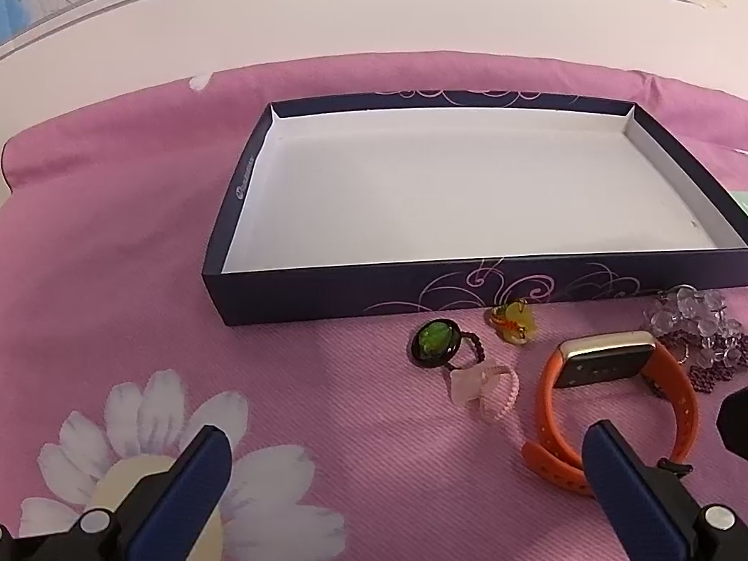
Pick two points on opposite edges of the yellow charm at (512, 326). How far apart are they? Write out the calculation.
Actual size ≈ 1.9 cm
Edges: (505, 303), (518, 345)
Size in the image = √((518 − 505)² + (345 − 303)²) = 44 px
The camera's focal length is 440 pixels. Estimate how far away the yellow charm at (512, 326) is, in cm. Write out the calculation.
Depth = focal length × actual size / size in the image = 440 × 1.9 / 44 = 19.0 cm
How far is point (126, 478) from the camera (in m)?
0.13
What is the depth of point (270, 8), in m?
0.30
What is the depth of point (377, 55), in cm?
34.1
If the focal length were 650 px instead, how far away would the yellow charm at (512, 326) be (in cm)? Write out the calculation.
Depth = focal length × actual size / size in the image = 650 × 1.9 / 44 = 28.1 cm
